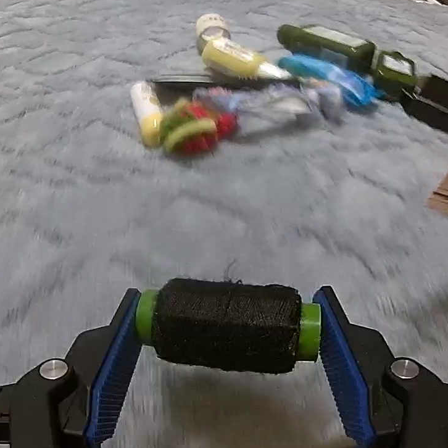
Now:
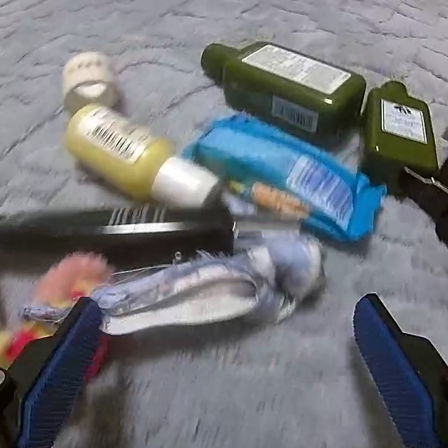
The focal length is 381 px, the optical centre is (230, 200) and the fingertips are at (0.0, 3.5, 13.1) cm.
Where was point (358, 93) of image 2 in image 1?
[370, 51]
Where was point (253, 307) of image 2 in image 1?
[307, 112]
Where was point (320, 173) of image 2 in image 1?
[347, 76]
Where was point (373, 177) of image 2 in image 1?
[378, 89]
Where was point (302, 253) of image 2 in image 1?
[335, 94]
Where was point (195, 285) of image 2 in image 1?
[282, 94]
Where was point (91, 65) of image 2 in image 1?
[217, 19]
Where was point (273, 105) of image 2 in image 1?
[321, 53]
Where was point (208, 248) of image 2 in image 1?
[288, 85]
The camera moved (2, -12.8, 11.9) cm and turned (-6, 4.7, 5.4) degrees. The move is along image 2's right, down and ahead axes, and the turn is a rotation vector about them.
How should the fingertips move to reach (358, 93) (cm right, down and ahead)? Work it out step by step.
Match in image 1: (370, 51)
Lens distortion: too large to triangulate
Depth ≈ 19.9 cm
Right of the camera ≈ 7.1 cm
Down from the camera ≈ -6.0 cm
Offset = (right, down, depth) - fingertips = (7.1, -6.0, 19.9) - (0.0, 3.5, 13.1) = (7.1, -9.5, 6.8) cm
If I closed now, would that point be between the fingertips? no
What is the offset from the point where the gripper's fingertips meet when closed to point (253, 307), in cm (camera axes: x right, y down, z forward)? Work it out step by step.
Match in image 1: (307, 112)
Lens distortion: small
Corrected for the turn = (307, 112) rotated by (6, -4.7, -5.4) degrees = (266, 65)
Parallax in y = 65 - 307 = -242 px
Pixels from centre = 65 - 200 = -135 px
Depth = (focal length * move down - pixels from centre * move ahead) / parallax = (381 * (-12.8) - (-135) * 11.9) / (-242) = (-4876.8 - (-1606.5)) / (-242) = -3270.3 / (-242) = 13.5 cm
Right of the camera = (x - centre x) * depth / focal length = (253 - 230) * 13.5 / 381 = 0.8 cm
Down from the camera = (y - centre y) * depth / focal length = (307 - 200) * 13.5 / 381 = 3.8 cm
Offset = (right, down, depth) - fingertips = (0.8, 3.8, 13.5) - (0.0, 3.5, 13.1) = (0.8, 0.3, 0.4) cm
If I closed now, would that point be between the fingertips? yes
